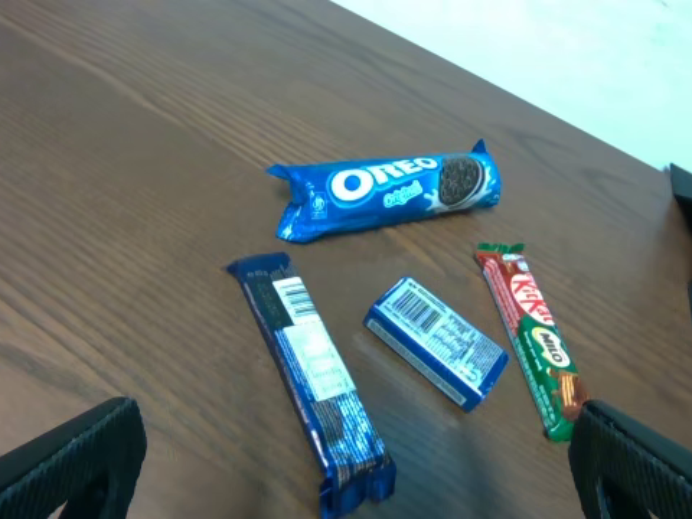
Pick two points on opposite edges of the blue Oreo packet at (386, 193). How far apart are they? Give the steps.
Actual size ≈ 4.4 cm
Edge pixels: (382, 159), (390, 223)
Apparent size = √((390 - 382)² + (223 - 159)²) = 64 px
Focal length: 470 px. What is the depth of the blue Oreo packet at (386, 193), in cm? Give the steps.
Depth = focal length × actual size / apparent size = 470 × 4.4 / 64 = 32.3 cm
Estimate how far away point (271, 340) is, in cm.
23.4
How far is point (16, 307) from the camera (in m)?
0.224
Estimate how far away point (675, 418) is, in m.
0.300
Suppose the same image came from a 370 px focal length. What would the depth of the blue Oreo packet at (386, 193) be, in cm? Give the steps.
Depth = focal length × actual size / apparent size = 370 × 4.4 / 64 = 25.4 cm
